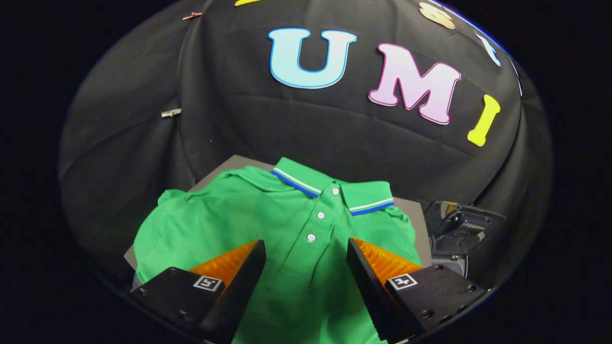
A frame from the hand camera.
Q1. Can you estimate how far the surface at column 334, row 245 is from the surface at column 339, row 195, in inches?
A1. 4.2 inches

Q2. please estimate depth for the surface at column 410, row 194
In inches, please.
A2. 34.6 inches

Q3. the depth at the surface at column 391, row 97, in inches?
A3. 24.6 inches

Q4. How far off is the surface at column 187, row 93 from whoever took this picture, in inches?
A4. 32.0 inches

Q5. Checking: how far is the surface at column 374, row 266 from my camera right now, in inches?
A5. 3.8 inches

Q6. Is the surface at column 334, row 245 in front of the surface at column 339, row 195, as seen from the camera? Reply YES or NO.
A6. YES

